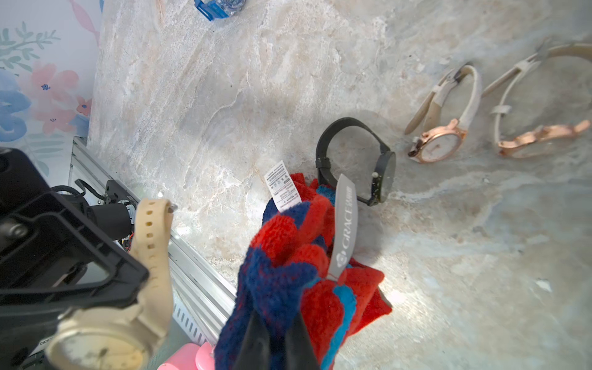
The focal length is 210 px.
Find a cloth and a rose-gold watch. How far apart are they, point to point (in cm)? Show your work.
Cloth: at (284, 284), depth ≈ 7.4 cm
Rose-gold watch: at (438, 141), depth ≈ 15.4 cm
Difference across the image ≈ 13.1 cm
Depth difference = 15.4 - 7.4 = 8.0 cm
Total distance = sqrt(difference across the image^2 + depth difference^2) = sqrt(13.1^2 + 8.0^2) = 15.3 cm
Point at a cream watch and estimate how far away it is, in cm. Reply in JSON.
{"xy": [103, 338], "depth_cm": 7.8}
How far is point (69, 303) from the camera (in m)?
0.087
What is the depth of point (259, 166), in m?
0.256
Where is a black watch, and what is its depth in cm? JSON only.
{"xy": [383, 176], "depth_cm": 15.5}
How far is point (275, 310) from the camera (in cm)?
7.2
